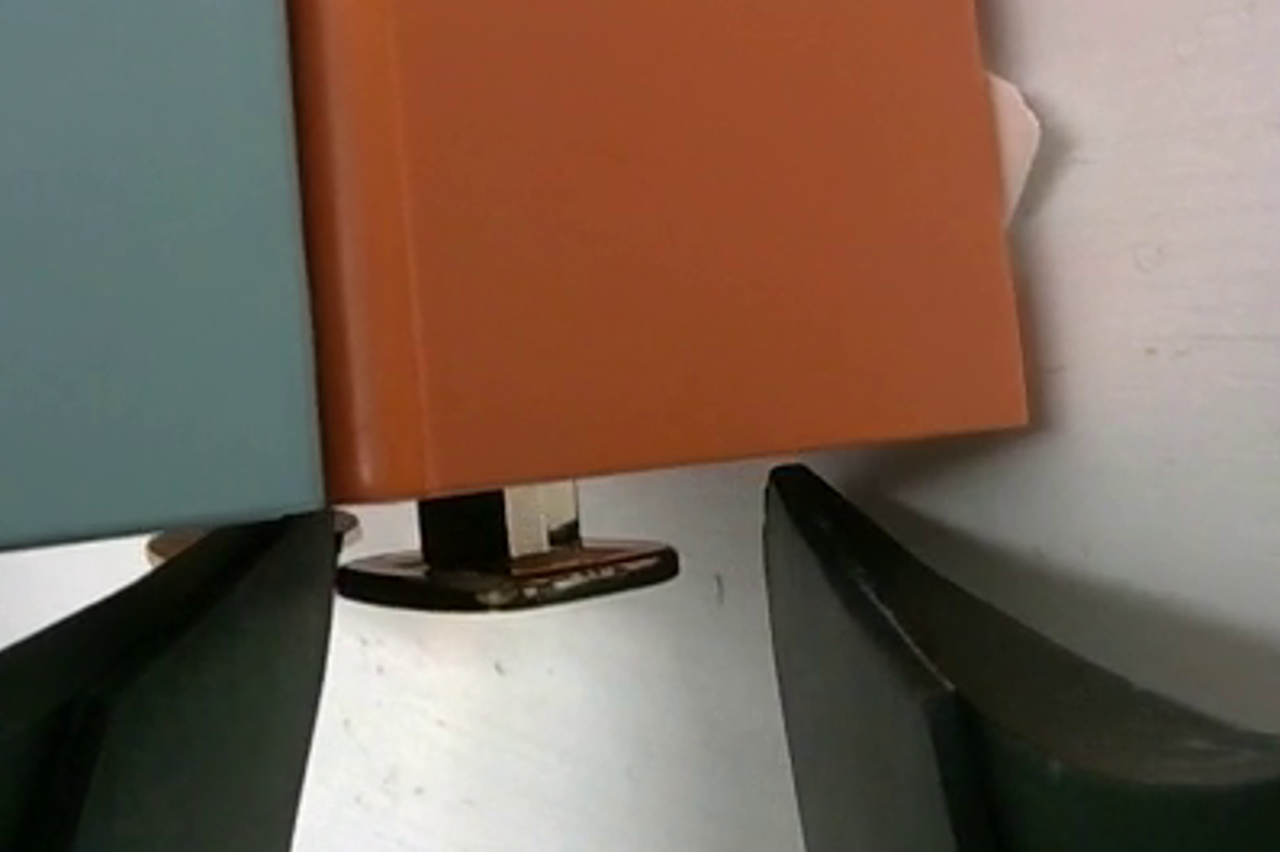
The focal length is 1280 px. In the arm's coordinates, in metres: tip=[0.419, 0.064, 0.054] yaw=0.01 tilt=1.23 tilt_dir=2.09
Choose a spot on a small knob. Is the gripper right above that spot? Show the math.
Small knob: pixel (509, 567)
Where the gripper would land: (725, 488)
Offset right in the image ≈ 0.024 m, after correcting for the viewing angle (in raw pixels, the point is left of the landing spot)
Offset up in the image ≈ -0.005 m
Image right, in the arm's axes = (cos(yaw), sin(yaw)) = (cos(0.01), sin(0.01)) = (1.000, 0.010)
Image up, in the arm's axes = (-sin(yaw), cos(yaw)) = (-0.010, 1.000)
Move = offset right · image right + offset up · image up = 0.024 · (1.000, 0.010) + (-0.005) · (-0.010, 1.000) = (0.024, -0.005) m
New position = tip + move = (0.419, 0.064) + (0.024, -0.005) = (0.443, 0.059) m
Length of the move = √(0.024² + (-0.005)²) = 0.025 m
Lined up (within 0.02 m)? 0.025 ≥ 0.02, so no
